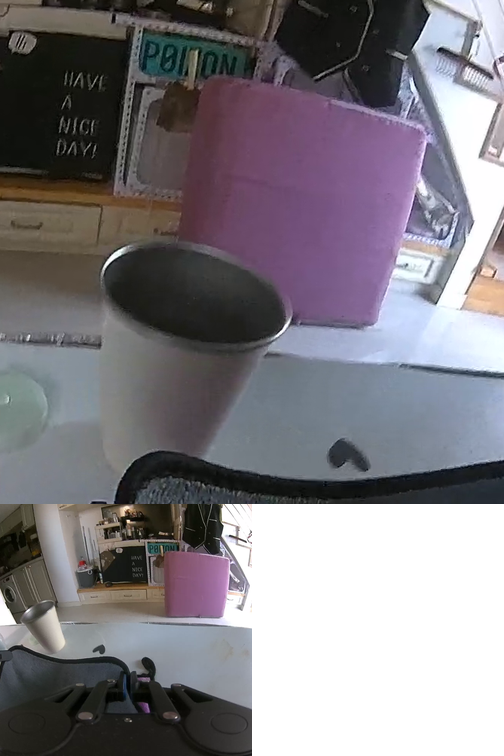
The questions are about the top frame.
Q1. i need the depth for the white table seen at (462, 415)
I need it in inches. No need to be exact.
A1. The white table seen at (462, 415) sits about 16 inches away.

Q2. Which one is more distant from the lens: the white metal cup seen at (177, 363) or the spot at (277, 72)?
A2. The spot at (277, 72) is the more distant one.

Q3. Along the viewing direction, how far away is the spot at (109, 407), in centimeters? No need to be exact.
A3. Estimated at 25 centimeters.

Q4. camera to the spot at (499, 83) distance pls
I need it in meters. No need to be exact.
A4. It's about 1.98 meters away.

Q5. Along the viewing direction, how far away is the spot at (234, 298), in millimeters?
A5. Around 267 millimeters.

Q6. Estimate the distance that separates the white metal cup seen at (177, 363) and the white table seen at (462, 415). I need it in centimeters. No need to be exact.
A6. Roughly 28 centimeters.

